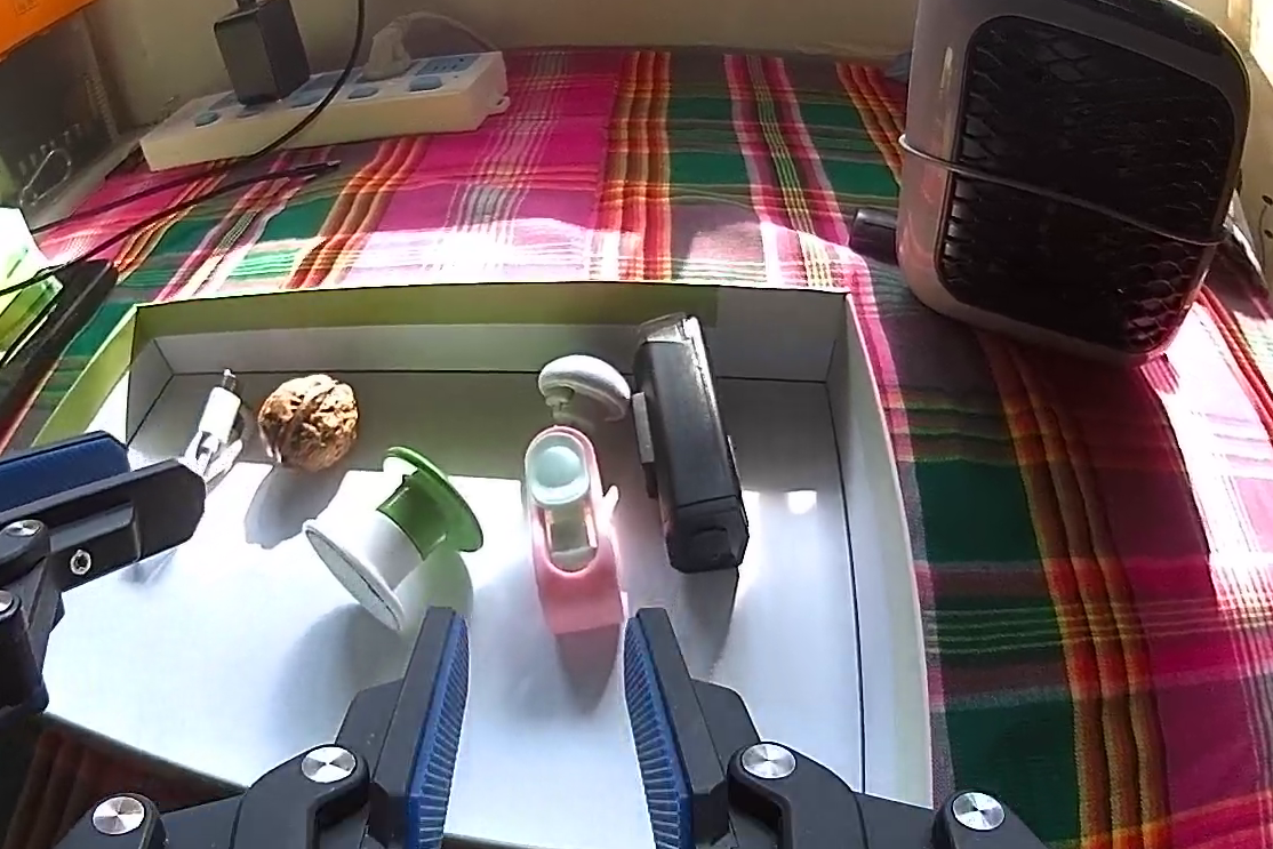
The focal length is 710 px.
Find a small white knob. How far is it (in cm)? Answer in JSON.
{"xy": [582, 386], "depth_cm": 18.5}
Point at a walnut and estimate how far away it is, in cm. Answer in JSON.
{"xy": [307, 421], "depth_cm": 19.3}
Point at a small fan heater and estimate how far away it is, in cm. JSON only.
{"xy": [1071, 144], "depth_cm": 14.6}
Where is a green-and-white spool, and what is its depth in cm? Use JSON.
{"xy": [399, 538], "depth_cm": 15.8}
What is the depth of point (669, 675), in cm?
9.3
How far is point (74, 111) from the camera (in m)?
0.450
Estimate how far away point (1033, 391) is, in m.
0.192
